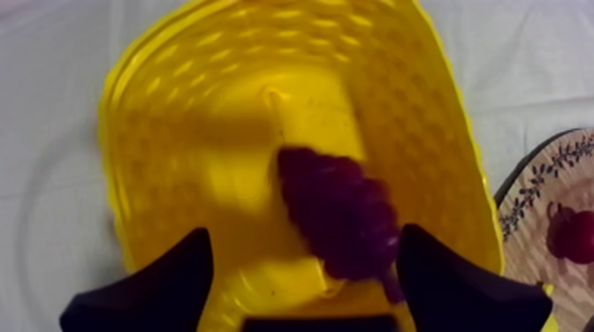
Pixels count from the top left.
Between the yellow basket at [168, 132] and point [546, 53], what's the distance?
14.5 in
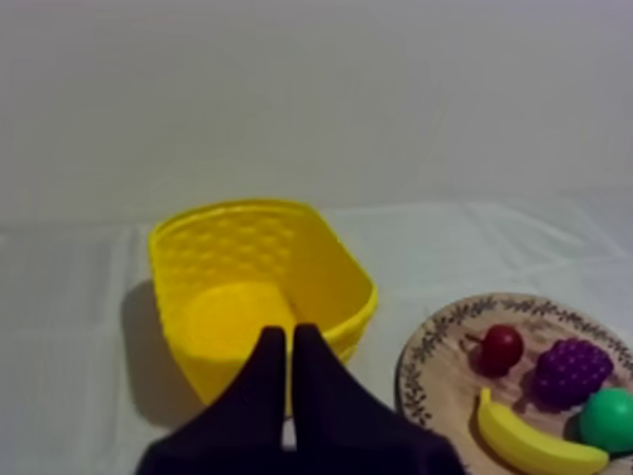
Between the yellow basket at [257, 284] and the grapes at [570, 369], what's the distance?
15.1 in
